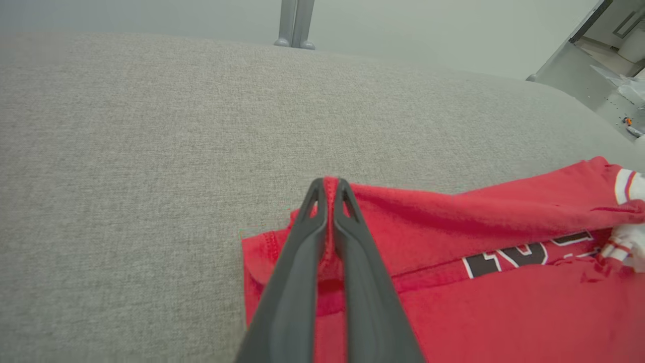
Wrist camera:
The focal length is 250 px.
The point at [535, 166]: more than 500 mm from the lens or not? no
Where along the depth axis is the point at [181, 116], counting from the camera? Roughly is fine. 190 mm
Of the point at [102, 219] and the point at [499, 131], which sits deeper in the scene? the point at [499, 131]
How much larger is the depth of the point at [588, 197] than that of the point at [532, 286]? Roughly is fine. 62 mm
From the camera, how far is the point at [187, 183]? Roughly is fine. 156 mm
